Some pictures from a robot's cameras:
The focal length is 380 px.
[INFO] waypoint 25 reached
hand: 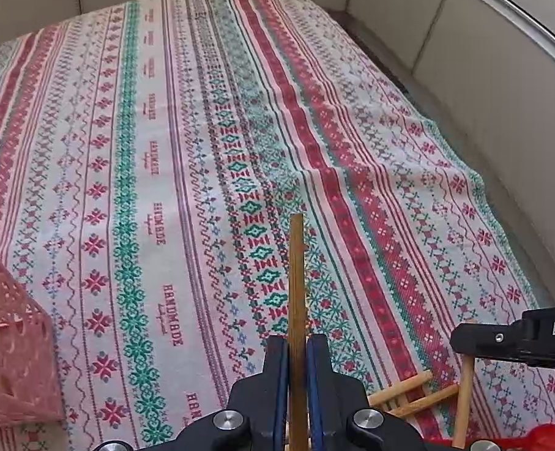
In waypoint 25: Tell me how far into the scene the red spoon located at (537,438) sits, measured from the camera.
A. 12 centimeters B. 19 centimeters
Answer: B. 19 centimeters
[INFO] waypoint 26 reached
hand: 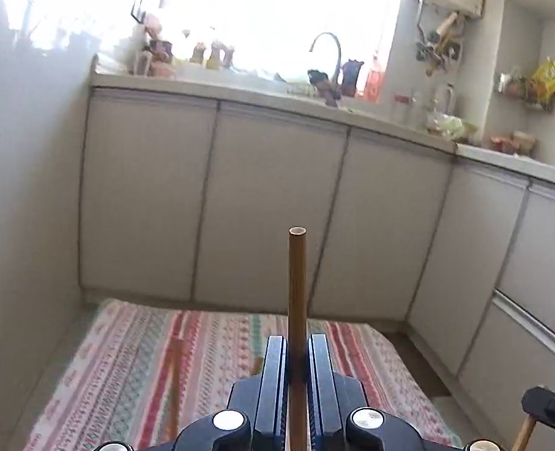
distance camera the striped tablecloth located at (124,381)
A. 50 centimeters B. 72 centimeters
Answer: A. 50 centimeters
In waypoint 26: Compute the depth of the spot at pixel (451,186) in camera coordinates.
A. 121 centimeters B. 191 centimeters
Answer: A. 121 centimeters
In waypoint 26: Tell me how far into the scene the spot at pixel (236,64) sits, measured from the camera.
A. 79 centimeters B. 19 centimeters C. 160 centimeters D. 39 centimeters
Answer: C. 160 centimeters
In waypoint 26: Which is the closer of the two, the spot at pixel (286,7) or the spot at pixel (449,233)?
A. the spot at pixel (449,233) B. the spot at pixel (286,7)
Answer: A. the spot at pixel (449,233)
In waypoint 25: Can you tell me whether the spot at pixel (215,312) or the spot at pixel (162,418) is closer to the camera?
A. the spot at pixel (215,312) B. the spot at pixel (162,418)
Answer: B. the spot at pixel (162,418)
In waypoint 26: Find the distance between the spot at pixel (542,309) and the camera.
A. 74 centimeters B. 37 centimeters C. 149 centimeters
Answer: A. 74 centimeters
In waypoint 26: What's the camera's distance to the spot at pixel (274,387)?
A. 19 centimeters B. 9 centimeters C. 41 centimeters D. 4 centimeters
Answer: B. 9 centimeters
